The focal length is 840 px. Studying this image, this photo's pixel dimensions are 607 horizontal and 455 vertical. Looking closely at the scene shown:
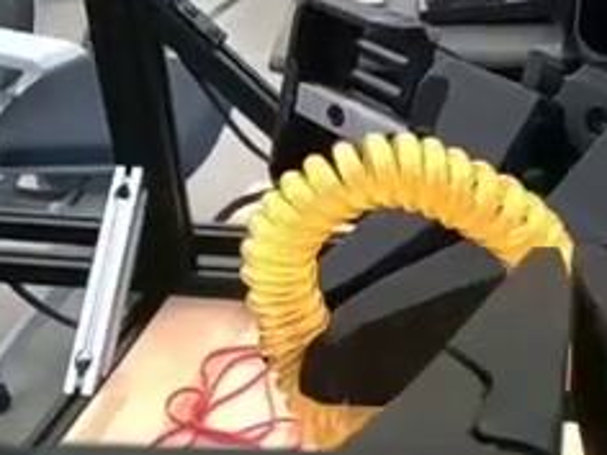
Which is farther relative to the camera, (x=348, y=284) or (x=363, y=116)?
(x=363, y=116)

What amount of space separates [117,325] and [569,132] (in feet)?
1.524

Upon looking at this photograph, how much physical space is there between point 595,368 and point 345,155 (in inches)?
1.64

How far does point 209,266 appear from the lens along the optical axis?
0.666 m

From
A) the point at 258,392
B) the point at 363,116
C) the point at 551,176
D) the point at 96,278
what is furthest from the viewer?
the point at 96,278

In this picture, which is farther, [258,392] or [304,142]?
[258,392]

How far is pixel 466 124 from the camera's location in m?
0.172

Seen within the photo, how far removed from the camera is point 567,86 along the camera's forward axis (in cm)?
18.1

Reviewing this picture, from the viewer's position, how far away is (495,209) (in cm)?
10.6

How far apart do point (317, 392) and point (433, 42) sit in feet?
0.385

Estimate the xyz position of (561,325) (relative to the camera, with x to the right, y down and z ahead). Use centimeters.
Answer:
(2.5, 1.0, 7.9)

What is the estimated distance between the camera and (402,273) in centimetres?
13.0

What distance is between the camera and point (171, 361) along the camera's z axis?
0.601 m

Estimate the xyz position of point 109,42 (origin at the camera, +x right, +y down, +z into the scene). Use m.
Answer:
(-0.122, -0.121, 0.567)

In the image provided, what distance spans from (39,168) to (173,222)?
107.2 centimetres

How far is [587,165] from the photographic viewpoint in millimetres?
153

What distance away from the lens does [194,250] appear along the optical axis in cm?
67.0

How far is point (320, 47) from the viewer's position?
0.753 feet

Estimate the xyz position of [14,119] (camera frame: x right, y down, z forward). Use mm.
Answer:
(-538, -213, 1734)

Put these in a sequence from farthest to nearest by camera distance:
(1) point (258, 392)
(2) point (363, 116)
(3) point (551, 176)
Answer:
(1) point (258, 392)
(2) point (363, 116)
(3) point (551, 176)

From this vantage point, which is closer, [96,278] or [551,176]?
[551,176]

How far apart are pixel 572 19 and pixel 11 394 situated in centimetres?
181.0

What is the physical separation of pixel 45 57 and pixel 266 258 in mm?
1378
